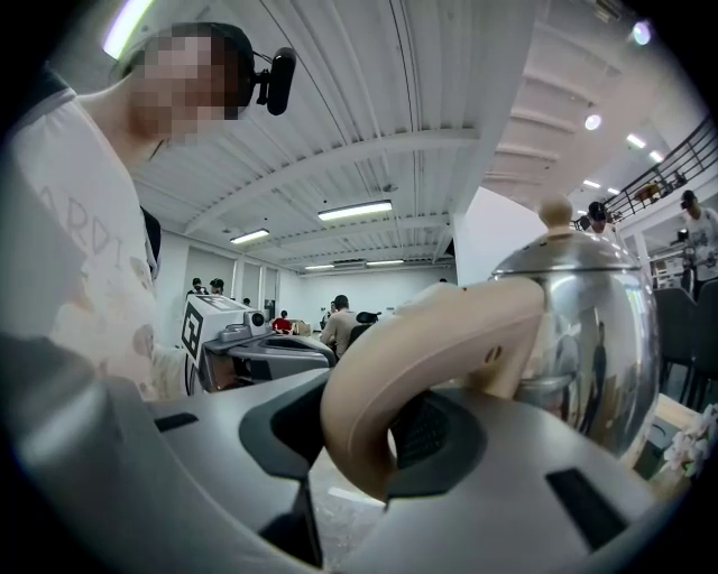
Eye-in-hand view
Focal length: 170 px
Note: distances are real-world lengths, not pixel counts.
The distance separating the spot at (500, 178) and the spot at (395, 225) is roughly 6107 millimetres.
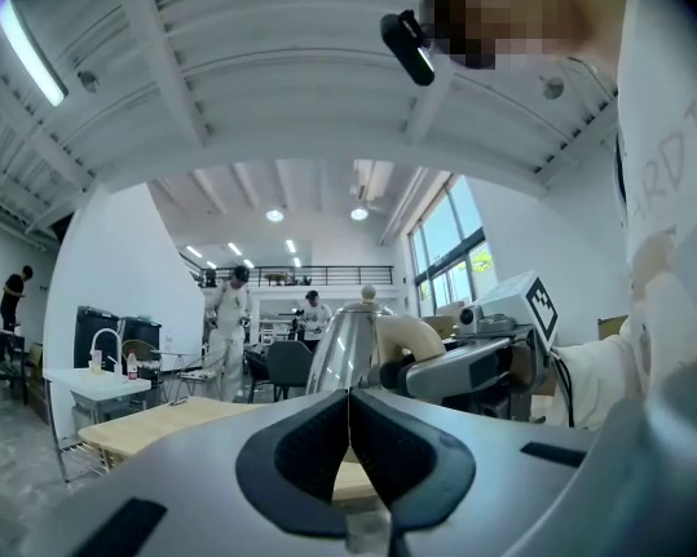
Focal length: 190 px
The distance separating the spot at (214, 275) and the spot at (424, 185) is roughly 7766 millimetres.
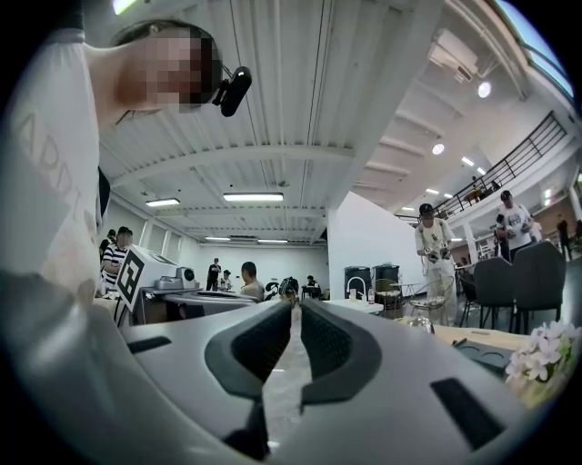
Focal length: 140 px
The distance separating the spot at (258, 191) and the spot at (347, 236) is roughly 2420 millimetres.
